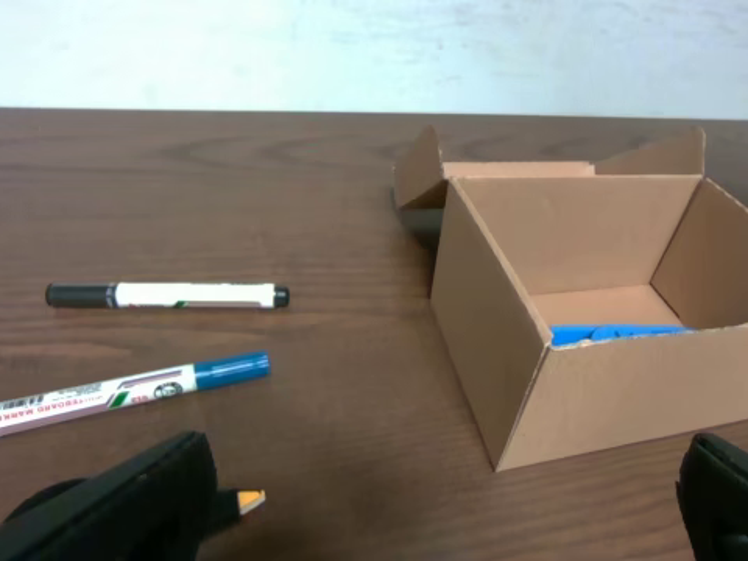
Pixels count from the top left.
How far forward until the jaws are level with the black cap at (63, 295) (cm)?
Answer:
Roughly 19.6 centimeters.
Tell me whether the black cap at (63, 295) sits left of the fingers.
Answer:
Yes.
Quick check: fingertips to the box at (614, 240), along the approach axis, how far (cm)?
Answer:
Roughly 27.5 centimeters.
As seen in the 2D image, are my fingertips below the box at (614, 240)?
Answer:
Yes.
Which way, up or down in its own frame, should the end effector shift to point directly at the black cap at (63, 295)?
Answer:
Down.
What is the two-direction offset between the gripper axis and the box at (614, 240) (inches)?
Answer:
Right by 4.9 inches, down by 2.5 inches.
